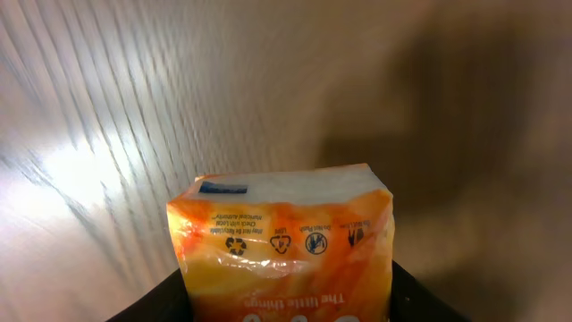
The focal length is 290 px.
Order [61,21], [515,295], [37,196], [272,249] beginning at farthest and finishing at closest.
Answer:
[515,295] > [37,196] > [61,21] > [272,249]

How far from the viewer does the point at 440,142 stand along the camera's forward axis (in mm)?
144

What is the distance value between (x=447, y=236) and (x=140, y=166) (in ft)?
0.548

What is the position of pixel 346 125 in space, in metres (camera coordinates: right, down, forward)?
(0.028, -0.017, 0.140)

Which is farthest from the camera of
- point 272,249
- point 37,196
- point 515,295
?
point 515,295

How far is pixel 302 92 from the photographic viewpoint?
135mm

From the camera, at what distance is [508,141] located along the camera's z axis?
14.5cm

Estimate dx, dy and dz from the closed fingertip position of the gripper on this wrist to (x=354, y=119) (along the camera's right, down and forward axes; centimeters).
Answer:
(3.2, -5.4, 4.4)

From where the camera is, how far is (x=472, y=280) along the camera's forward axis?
169 mm

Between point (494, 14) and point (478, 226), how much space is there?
0.349 ft

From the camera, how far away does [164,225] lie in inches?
6.04

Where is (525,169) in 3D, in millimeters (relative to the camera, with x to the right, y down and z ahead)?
(123, 4, 149)

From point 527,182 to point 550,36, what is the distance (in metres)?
0.071

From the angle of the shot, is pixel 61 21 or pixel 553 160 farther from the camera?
pixel 553 160

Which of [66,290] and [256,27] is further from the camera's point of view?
[66,290]

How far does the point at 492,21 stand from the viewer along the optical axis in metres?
0.128

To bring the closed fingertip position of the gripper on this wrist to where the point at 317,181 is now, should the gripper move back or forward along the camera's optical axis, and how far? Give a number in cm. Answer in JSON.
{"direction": "back", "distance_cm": 1.7}

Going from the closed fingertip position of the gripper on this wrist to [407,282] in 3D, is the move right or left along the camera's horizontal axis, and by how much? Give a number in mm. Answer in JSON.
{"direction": "right", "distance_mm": 30}

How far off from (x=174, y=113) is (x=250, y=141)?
3.8cm

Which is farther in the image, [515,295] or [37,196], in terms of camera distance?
[515,295]

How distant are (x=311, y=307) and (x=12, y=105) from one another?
162 mm

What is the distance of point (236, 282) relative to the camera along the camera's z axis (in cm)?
6.4

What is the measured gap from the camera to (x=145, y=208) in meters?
0.151

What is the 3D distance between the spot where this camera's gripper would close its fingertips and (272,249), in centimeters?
3.6

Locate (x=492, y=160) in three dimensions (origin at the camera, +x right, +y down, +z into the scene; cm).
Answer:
(10.5, 0.0, 14.8)

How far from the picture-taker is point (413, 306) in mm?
61

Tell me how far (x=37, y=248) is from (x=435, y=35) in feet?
0.753
